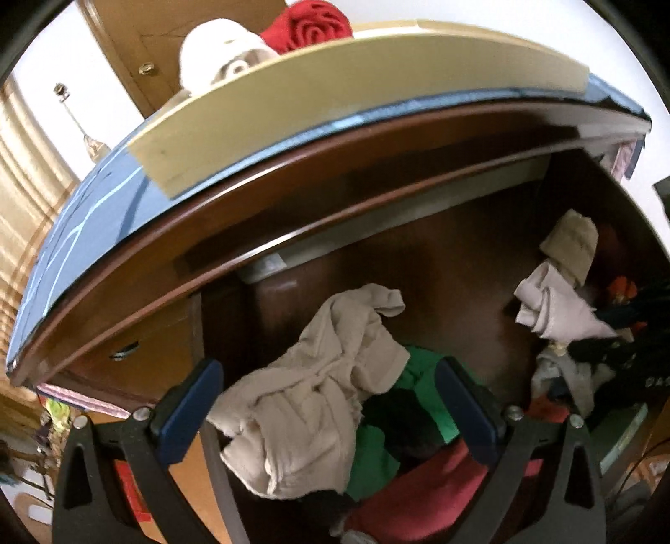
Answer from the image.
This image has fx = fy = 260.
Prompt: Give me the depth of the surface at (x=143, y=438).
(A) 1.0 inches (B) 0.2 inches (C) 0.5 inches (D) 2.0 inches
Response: D

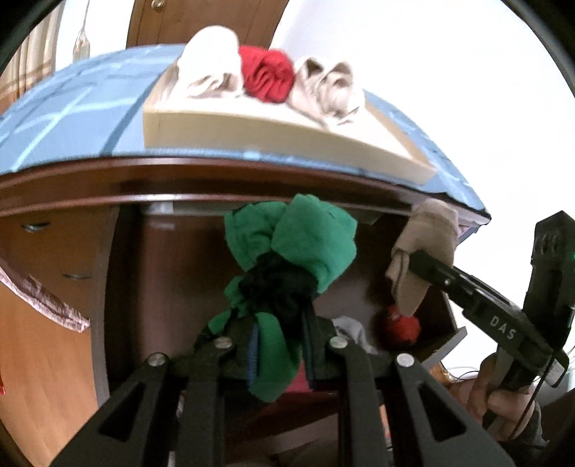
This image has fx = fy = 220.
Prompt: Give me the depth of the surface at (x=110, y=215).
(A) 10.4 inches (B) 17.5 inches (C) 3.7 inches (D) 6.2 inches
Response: D

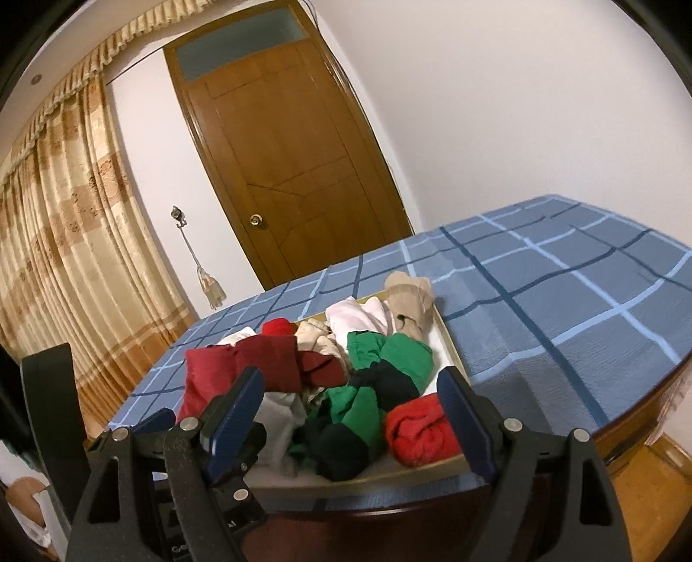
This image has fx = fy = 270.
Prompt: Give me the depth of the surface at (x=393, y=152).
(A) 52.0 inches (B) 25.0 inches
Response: A

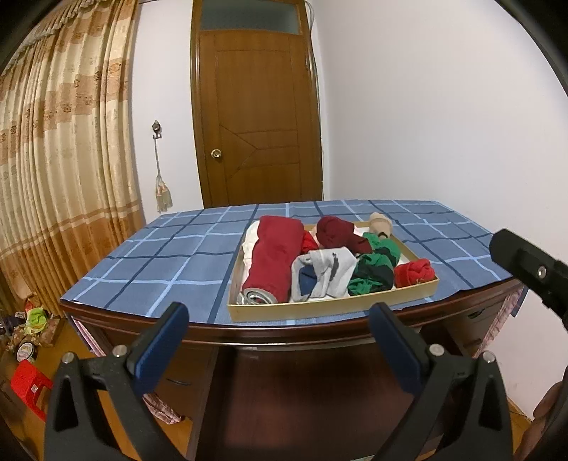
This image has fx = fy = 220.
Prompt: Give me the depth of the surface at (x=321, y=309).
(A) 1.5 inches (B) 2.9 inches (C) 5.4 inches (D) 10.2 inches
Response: D

